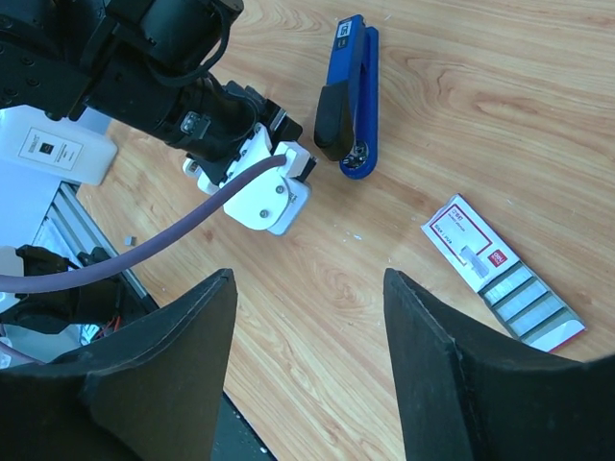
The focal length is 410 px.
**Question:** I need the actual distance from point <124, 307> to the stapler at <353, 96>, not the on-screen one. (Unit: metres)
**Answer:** approximately 0.400 metres

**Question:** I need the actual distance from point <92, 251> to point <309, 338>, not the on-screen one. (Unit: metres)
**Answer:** approximately 0.403 metres

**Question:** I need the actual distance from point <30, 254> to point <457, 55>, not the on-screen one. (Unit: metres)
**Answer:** approximately 0.478 metres

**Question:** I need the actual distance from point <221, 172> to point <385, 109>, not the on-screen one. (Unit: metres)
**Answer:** approximately 0.165 metres

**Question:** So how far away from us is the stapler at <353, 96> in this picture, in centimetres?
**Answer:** approximately 35.5 centimetres

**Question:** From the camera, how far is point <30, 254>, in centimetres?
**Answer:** approximately 45.0 centimetres

